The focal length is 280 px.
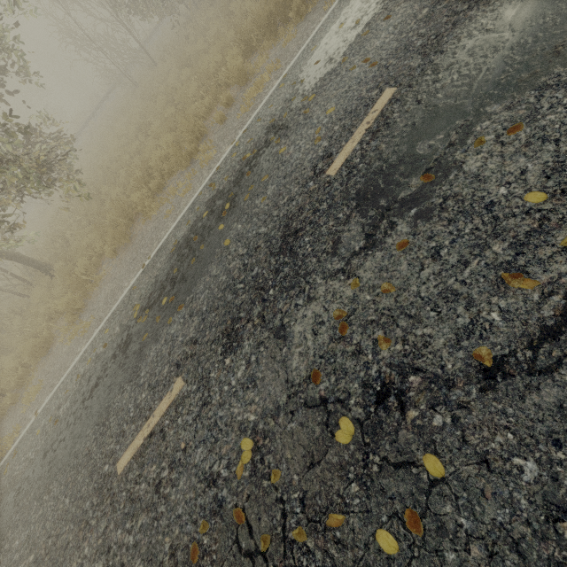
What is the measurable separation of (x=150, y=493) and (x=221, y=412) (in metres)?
1.34

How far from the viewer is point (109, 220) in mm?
8672

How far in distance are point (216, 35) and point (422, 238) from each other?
13.8m

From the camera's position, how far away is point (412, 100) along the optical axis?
363cm

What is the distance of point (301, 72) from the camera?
5988 millimetres

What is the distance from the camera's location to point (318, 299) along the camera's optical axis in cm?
317

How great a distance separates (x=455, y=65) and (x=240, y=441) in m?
5.05

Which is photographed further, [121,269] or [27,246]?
[27,246]

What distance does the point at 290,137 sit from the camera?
16.4 ft

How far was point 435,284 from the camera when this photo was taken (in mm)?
2537

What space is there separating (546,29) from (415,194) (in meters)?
2.17

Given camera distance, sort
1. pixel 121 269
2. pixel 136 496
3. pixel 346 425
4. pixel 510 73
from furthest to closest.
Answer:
pixel 121 269, pixel 136 496, pixel 510 73, pixel 346 425

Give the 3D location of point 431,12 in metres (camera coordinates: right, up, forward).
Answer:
(2.17, 3.99, 4.18)

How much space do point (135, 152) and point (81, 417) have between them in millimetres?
10837

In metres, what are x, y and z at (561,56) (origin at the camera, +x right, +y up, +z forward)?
(2.70, 2.21, 2.76)

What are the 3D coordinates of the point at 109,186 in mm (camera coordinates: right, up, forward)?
(-7326, 4082, 11930)

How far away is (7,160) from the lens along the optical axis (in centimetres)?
664

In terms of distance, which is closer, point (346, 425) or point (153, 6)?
point (346, 425)

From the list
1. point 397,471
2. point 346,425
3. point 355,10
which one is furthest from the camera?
point 355,10

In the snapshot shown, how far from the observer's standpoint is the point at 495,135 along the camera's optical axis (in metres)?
2.80

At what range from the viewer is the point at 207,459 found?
3.11m

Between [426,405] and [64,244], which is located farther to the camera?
[64,244]

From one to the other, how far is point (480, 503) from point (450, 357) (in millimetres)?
937
